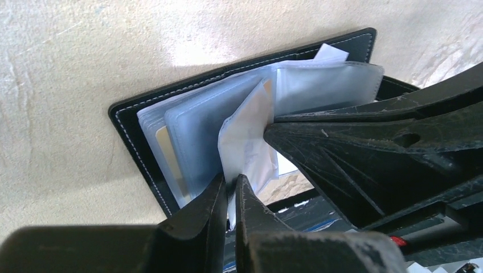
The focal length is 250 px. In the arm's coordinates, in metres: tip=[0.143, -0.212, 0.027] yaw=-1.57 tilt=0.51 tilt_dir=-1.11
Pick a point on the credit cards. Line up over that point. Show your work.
Credit cards: pixel (169, 159)
Where the gripper would land: (218, 157)
Offset right in the image ≈ -0.033 m
Offset up in the image ≈ 0.025 m
Image right, in the arm's axes = (cos(yaw), sin(yaw)) = (cos(-1.57), sin(-1.57)) = (0.001, -1.000)
Image up, in the arm's axes = (-sin(yaw), cos(yaw)) = (1.000, 0.001)
Move = offset right · image right + offset up · image up = -0.033 · (0.001, -1.000) + 0.025 · (1.000, 0.001) = (0.025, 0.033) m
Goal = tip + move = (0.143, -0.212) + (0.025, 0.033) = (0.168, -0.179) m
Length of the move = √(0.025² + 0.033²) = 0.041 m
Lined up before moving (within 0.02 m)? 0.041 ≥ 0.02, so no
